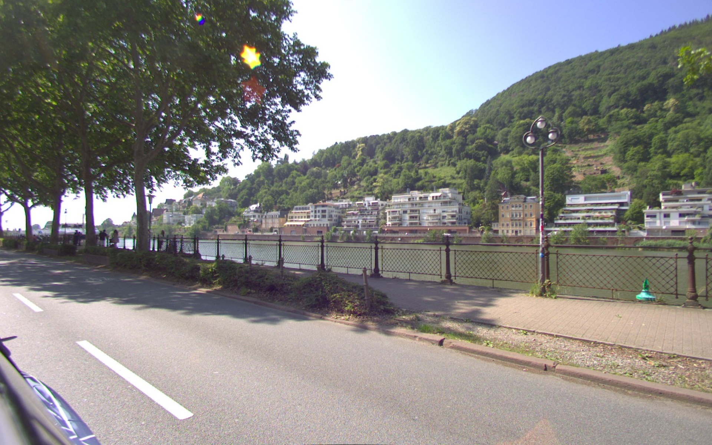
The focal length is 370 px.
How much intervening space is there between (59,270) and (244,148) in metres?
12.2

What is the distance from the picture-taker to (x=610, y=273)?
25.3ft

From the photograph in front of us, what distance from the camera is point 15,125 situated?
31128 mm

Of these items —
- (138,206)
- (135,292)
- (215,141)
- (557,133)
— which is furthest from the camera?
(215,141)

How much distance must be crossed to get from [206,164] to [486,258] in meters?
25.0

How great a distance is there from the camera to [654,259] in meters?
7.27

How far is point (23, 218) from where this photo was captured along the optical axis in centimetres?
4348

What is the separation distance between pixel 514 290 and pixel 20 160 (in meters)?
44.7

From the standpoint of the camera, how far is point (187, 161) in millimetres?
28707

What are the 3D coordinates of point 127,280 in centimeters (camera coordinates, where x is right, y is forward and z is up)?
(-758, 1258, -195)

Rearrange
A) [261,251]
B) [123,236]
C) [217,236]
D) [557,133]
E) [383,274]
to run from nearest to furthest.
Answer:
[557,133]
[383,274]
[261,251]
[217,236]
[123,236]

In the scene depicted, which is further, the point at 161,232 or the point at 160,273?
the point at 161,232

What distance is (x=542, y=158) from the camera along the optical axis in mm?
8169

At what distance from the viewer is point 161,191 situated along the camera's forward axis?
41.0 meters

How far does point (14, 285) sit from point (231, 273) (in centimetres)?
630

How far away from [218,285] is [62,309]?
143 inches

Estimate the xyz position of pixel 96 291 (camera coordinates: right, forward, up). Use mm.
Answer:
(-6647, 9688, -1780)

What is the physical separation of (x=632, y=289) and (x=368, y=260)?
6.86m

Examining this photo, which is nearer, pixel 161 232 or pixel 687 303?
pixel 687 303

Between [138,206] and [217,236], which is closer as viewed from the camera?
[217,236]

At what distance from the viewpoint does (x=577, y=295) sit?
8.01 meters

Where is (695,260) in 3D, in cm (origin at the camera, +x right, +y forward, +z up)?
(639, 685, -70)

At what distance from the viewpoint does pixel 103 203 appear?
50.7 m
